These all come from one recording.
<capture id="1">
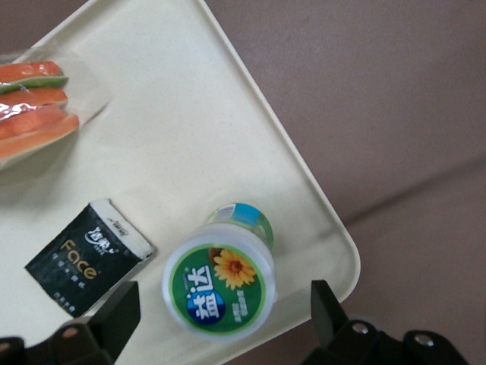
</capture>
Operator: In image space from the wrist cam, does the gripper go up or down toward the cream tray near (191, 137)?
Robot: up
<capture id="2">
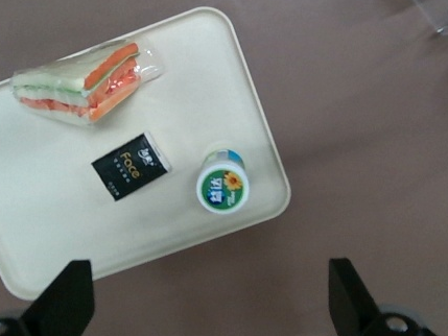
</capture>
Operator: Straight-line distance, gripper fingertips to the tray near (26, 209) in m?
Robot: 0.434 m
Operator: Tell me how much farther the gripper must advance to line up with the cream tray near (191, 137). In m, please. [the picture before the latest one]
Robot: 0.067 m
